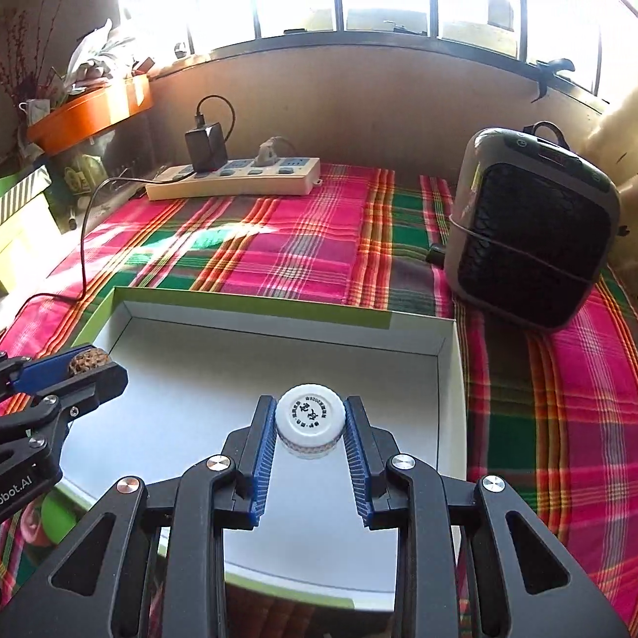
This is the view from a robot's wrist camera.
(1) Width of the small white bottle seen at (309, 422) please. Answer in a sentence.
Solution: The small white bottle seen at (309, 422) is approximately 2.6cm in width.
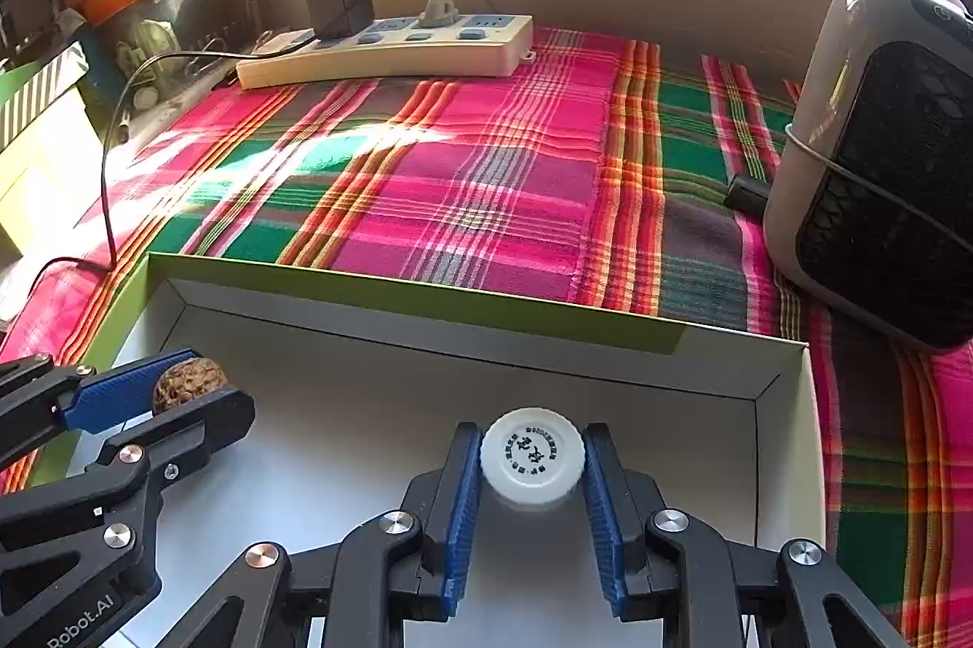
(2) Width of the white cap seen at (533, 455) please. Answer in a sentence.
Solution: The white cap seen at (533, 455) is approximately 2.6cm in width.
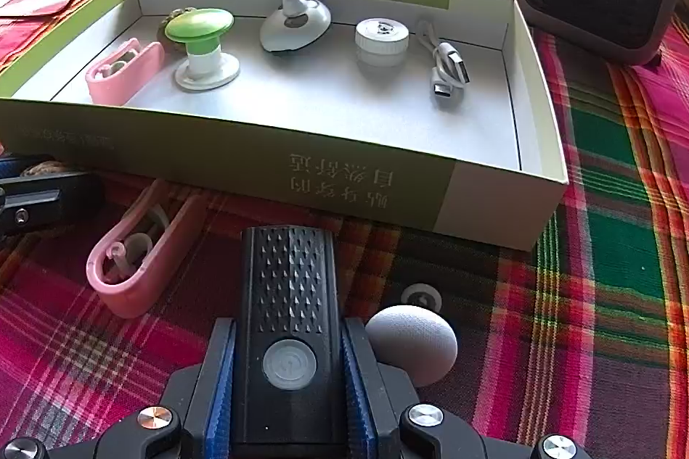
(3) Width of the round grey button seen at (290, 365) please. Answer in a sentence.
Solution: The round grey button seen at (290, 365) is approximately 1.3cm in width.
